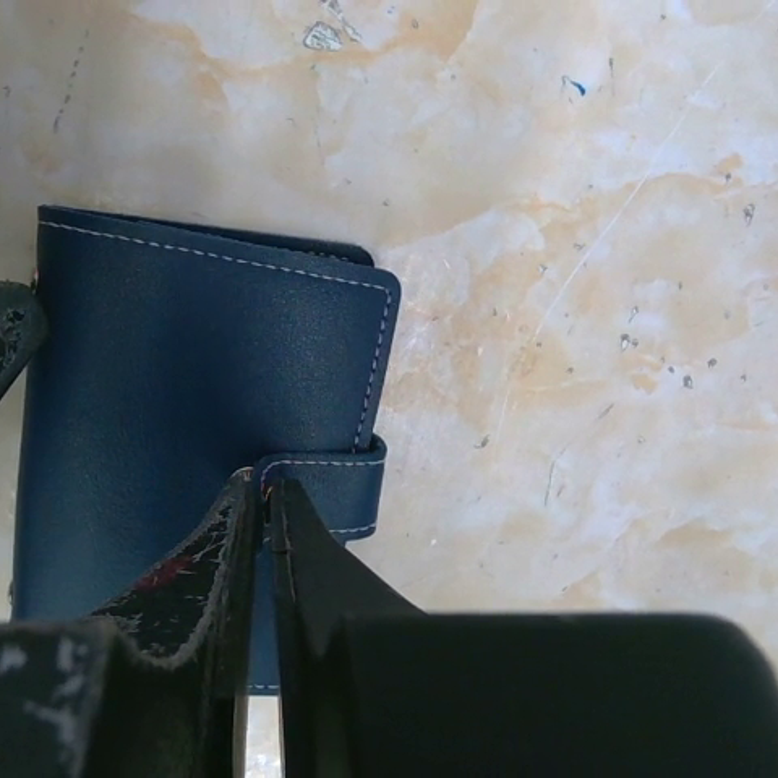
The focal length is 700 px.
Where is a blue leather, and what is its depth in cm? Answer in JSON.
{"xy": [206, 371], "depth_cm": 15.4}
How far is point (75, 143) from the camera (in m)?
0.150
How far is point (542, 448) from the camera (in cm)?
17.8
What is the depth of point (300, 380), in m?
0.156
